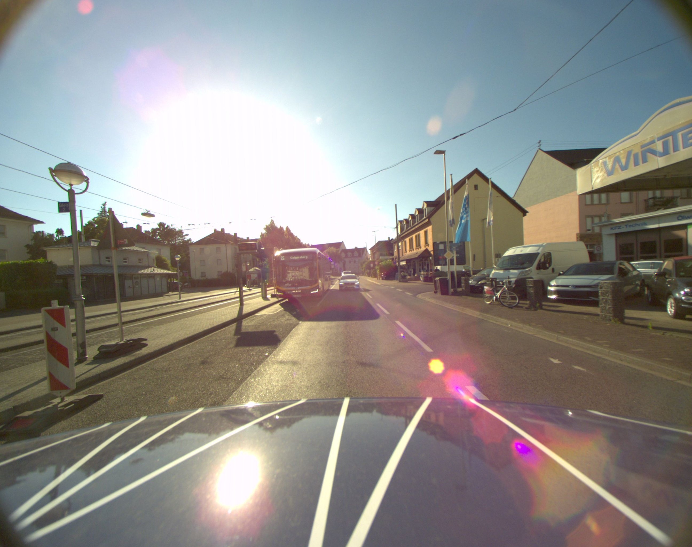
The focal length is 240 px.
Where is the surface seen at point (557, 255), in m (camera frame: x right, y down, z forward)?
(9.42, -0.94, 10.90)

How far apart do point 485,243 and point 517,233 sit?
4156mm

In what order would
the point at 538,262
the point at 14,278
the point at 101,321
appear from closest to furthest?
the point at 538,262, the point at 101,321, the point at 14,278

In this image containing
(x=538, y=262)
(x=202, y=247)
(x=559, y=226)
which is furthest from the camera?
(x=202, y=247)

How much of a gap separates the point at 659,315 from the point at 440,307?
6268 millimetres

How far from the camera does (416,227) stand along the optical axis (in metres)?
33.6

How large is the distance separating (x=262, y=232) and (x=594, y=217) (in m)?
57.8

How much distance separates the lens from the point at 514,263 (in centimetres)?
1245

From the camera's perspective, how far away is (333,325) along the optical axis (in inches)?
313

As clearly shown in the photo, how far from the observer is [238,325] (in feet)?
29.0

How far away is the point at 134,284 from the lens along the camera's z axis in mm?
26481

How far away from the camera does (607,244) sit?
16.9m

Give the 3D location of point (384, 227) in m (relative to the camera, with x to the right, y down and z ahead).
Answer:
(4.34, -5.70, 28.59)

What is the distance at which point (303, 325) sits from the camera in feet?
26.9

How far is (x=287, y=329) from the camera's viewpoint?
25.0 feet

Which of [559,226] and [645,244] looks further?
[559,226]

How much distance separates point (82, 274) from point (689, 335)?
1385 inches

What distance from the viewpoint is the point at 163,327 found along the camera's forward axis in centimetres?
913

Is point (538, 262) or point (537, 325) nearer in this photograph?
point (537, 325)

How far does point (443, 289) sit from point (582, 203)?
2845cm

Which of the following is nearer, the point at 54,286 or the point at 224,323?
the point at 224,323

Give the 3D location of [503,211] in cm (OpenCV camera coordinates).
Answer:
(1865, -768, 2901)

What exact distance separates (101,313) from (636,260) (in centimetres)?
3311
